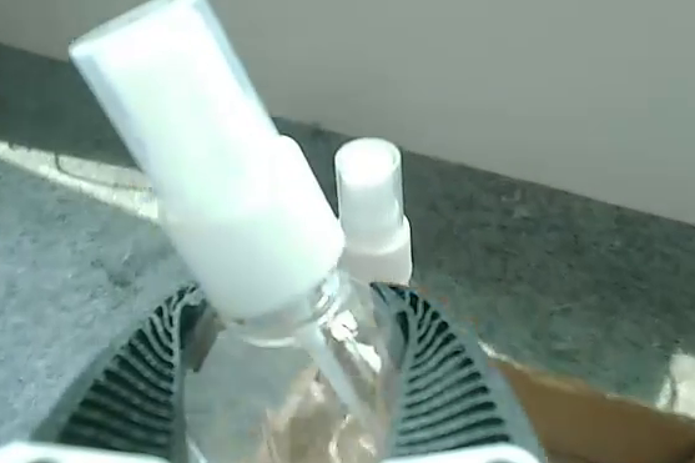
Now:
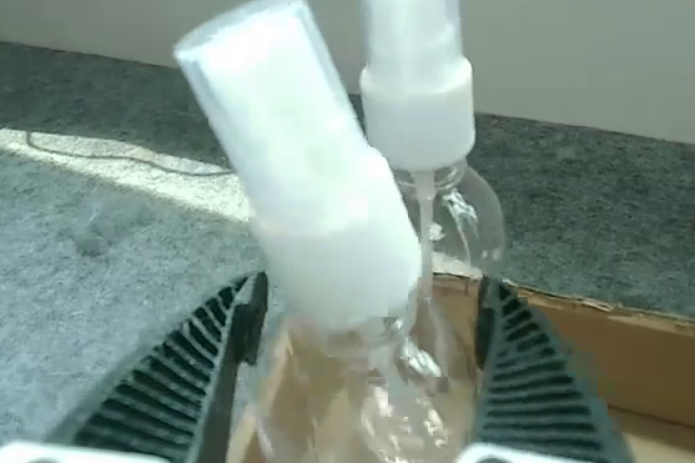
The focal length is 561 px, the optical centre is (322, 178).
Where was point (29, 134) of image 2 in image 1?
[57, 157]
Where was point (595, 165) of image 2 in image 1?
[545, 223]
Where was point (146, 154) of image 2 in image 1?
hidden
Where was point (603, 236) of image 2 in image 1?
[543, 292]
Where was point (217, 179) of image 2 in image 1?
hidden
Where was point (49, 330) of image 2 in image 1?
[90, 352]
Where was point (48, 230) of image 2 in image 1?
[82, 257]
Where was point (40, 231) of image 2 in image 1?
[75, 258]
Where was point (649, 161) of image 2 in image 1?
[590, 223]
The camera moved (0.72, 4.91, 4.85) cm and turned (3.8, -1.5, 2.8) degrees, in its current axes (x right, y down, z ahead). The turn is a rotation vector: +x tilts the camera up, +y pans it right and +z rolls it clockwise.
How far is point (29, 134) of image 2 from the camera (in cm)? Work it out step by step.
Match in image 1: (57, 157)
Lens distortion: small
Corrected for the turn = (57, 157) rotated by (-3.8, 1.5, -2.8) degrees = (75, 207)
Parallax in y = 207 − 134 = 73 px
Pixels from centre = 207 − 178 = 29 px
Depth = (focal length × move down − pixels from centre × move ahead) / parallax = (561 × 4.91 − 29 × 4.85) / 73 = (2754.51 − 140.65) / 73 = 2613.86 / 73 = 35.8 cm
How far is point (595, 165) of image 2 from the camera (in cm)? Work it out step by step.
Match in image 1: (545, 223)
Lens distortion: small
Corrected for the turn = (545, 223) rotated by (-3.8, 1.5, -2.8) degrees = (567, 250)
Parallax in y = 250 − 165 = 85 px
Pixels from centre = 250 − 178 = 72 px
Depth = (focal length × move down − pixels from centre × move ahead) / parallax = (561 × 4.91 − 72 × 4.85) / 85 = (2754.51 − 349.2) / 85 = 2405.31 / 85 = 28.3 cm
